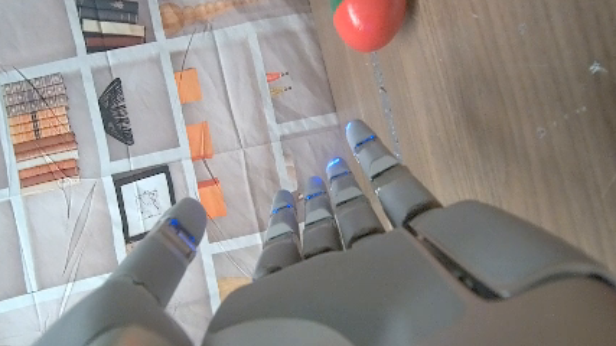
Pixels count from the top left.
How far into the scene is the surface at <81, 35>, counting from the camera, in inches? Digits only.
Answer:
22.3
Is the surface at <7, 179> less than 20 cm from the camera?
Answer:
no
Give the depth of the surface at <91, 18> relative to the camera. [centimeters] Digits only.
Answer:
57.0
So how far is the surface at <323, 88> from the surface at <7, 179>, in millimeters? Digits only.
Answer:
561
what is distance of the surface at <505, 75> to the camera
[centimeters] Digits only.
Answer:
16.6
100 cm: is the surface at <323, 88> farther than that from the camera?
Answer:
no
